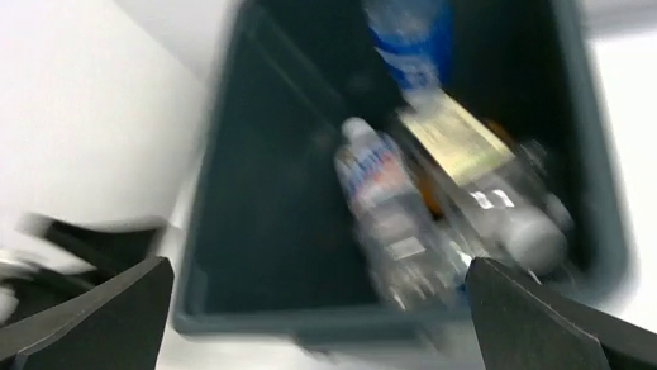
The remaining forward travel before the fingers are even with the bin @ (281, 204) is 21.1 centimeters.
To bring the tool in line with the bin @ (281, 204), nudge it left.
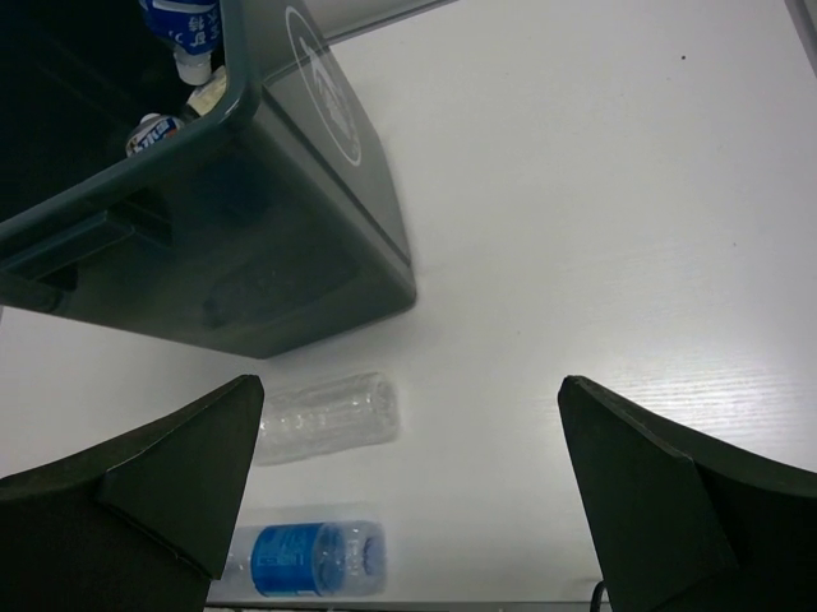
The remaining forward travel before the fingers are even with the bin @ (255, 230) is 16.4 centimeters.
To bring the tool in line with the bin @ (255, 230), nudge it left.
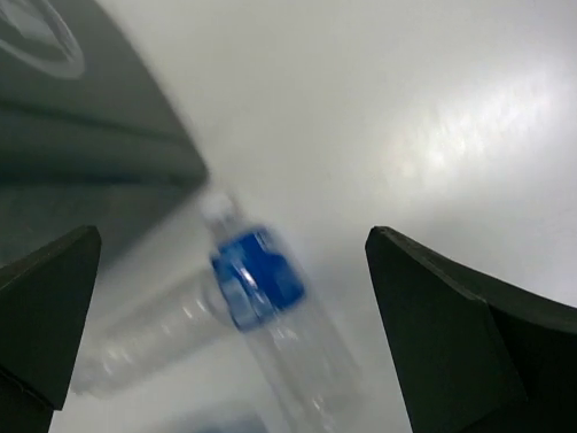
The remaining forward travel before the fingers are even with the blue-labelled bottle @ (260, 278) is 8.9 centimeters.
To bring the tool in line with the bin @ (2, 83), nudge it left.
